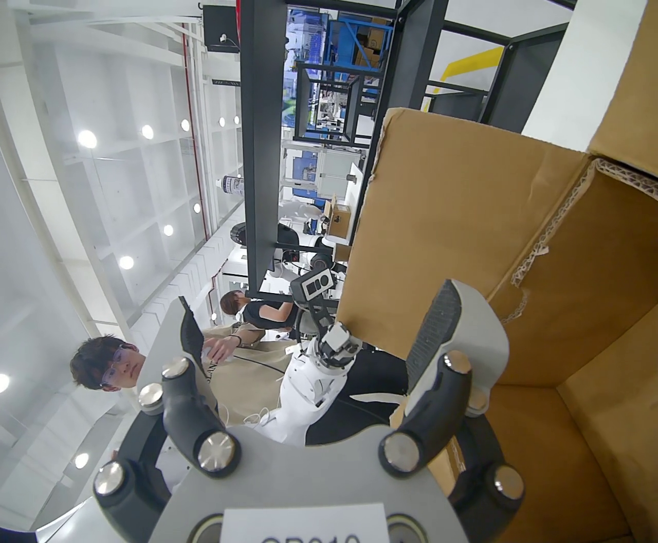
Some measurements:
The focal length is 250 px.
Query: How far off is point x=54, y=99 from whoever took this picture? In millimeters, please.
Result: 2911 millimeters
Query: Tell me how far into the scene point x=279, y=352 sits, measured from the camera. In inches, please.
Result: 35.6 inches
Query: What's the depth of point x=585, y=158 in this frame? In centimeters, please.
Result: 12.8 centimeters
